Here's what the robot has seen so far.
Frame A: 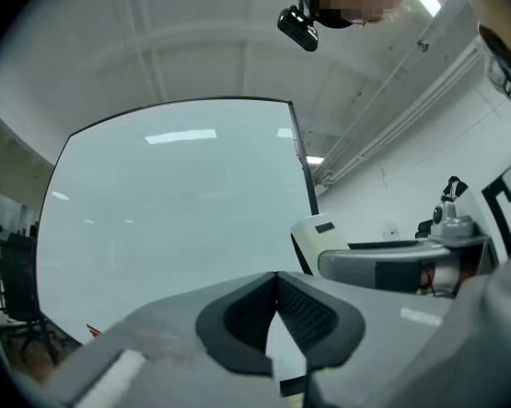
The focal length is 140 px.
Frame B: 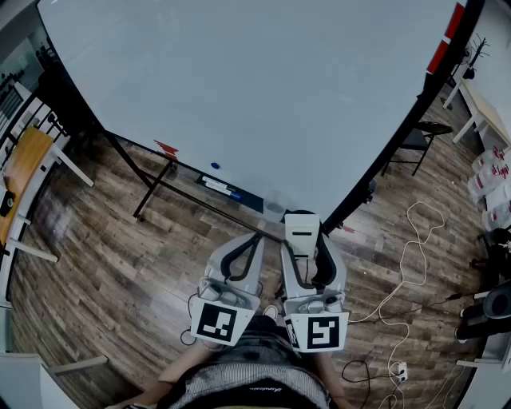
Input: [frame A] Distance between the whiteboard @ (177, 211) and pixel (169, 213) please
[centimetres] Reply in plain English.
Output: The distance is about 2.3 centimeters.
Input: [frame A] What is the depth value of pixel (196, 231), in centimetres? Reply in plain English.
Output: 31.4 centimeters or so.
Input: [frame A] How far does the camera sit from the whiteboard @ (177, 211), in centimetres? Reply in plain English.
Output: 32.3 centimeters from the camera.
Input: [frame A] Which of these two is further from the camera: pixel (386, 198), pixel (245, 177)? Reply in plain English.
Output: That would be pixel (386, 198).
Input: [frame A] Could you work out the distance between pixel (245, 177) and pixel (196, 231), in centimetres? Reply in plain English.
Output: About 18.1 centimeters apart.
